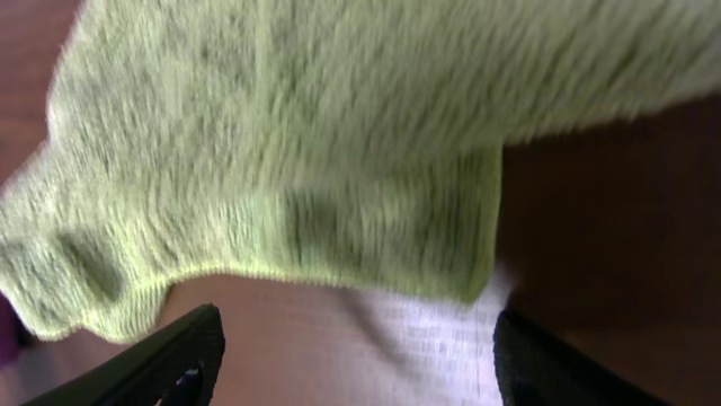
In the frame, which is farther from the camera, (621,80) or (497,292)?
(497,292)

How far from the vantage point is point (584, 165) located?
8.1cm

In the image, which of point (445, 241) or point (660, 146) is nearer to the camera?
point (660, 146)

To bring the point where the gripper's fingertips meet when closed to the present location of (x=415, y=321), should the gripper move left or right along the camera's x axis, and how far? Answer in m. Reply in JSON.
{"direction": "right", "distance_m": 0.017}

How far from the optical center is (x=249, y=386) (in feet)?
0.491

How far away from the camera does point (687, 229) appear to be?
74mm

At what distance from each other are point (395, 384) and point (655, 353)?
0.225ft

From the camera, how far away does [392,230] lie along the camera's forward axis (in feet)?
0.345

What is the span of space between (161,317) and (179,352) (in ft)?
0.387

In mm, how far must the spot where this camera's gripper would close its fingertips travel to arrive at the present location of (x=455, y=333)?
29

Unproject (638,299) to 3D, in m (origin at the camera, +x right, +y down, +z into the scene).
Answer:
(0.062, 0.022, 0.080)

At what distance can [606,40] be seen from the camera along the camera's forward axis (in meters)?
0.073

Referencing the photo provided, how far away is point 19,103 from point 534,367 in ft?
0.907

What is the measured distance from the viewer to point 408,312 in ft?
0.357

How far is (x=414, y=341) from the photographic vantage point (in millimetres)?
109

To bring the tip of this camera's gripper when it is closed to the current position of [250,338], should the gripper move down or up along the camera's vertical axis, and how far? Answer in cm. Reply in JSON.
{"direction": "down", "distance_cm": 2.0}

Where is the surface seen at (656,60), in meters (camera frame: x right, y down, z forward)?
(0.059, -0.028, 0.071)

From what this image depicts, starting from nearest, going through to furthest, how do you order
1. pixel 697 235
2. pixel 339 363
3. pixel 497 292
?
pixel 697 235
pixel 497 292
pixel 339 363

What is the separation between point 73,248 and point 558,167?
0.171 m

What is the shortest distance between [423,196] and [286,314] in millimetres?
70

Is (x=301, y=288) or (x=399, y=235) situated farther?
(x=301, y=288)

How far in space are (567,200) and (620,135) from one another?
1.7 cm

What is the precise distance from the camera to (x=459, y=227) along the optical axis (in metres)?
0.095

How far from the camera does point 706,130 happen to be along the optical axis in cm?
7.0

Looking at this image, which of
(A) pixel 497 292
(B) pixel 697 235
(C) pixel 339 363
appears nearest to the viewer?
(B) pixel 697 235

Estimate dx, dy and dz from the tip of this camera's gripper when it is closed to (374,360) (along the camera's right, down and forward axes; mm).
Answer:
(6, 16, 23)

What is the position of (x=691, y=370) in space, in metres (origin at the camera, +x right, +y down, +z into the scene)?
(0.072, 0.036, 0.078)
